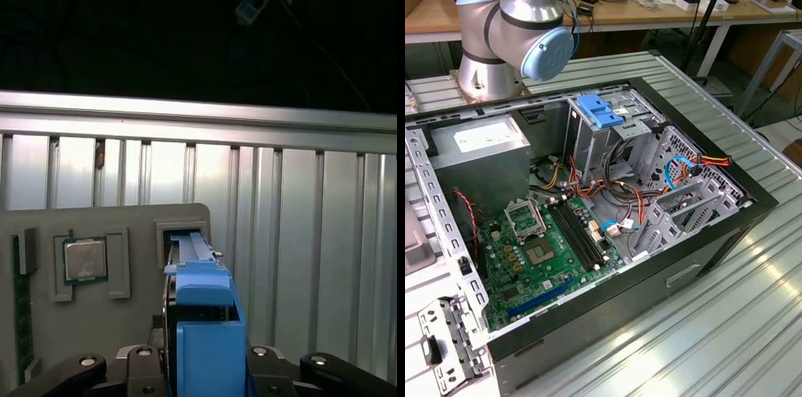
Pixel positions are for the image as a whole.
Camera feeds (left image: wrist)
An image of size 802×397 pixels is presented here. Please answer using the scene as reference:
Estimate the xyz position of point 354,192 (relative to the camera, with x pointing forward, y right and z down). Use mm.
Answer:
(311, 144, -6)

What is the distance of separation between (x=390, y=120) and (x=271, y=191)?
0.130 meters

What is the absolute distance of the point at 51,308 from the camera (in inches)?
10.53

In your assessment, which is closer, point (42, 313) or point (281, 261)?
point (42, 313)

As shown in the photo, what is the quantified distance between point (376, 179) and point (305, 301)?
0.132 meters

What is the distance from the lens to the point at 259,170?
0.301 meters

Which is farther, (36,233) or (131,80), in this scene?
(131,80)

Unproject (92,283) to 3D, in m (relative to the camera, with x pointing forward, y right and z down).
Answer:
(0.271, -0.090, 0.072)

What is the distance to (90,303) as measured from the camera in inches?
10.68

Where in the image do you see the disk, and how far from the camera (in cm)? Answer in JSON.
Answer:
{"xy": [203, 317], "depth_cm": 11.6}

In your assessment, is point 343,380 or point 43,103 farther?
point 43,103

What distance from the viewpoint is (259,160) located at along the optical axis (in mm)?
301

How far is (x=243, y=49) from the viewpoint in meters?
1.110

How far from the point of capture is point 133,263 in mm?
276

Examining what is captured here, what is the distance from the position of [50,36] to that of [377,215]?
3.643 ft

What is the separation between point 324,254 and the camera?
30.7 centimetres

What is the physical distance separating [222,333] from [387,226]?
26.8cm

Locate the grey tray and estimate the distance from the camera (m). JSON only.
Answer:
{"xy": [40, 228], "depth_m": 0.266}

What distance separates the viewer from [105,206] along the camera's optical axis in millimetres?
281
